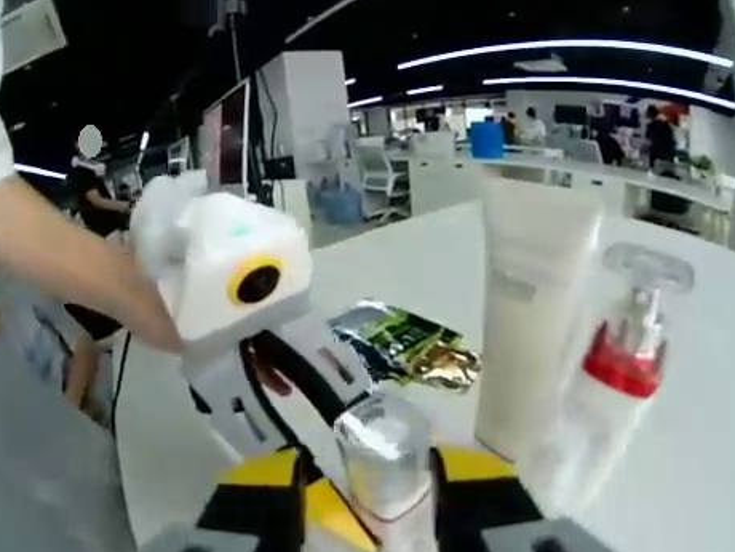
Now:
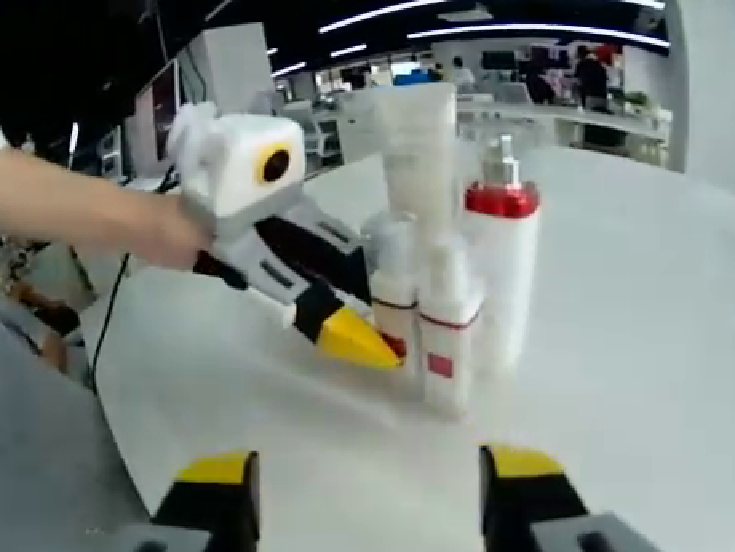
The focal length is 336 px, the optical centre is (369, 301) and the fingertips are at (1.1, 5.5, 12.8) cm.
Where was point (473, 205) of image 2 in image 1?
[592, 369]
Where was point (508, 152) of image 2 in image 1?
[651, 312]
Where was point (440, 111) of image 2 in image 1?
[572, 233]
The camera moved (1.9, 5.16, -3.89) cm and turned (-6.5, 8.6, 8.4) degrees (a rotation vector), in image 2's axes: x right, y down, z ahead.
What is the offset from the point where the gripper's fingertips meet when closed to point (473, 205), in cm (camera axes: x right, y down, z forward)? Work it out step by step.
Same point in image 1: (592, 369)
Lens distortion: too large to triangulate
Depth by eye ≈ 16.4 cm
Right of the camera ≈ 5.4 cm
Down from the camera ≈ -5.0 cm
Offset = (right, down, depth) - fingertips = (5.4, -5.0, 16.4) - (1.1, 5.5, 12.8) = (4.3, -10.5, 3.6) cm
Between the fingers? no
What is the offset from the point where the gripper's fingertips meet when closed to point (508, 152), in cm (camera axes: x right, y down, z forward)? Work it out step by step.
Same point in image 1: (651, 312)
Lens distortion: too large to triangulate
Depth by eye ≈ 14.4 cm
Right of the camera ≈ 6.9 cm
Down from the camera ≈ -7.3 cm
Offset = (right, down, depth) - fingertips = (6.9, -7.3, 14.4) - (1.1, 5.5, 12.8) = (5.8, -12.8, 1.6) cm
Between the fingers? no
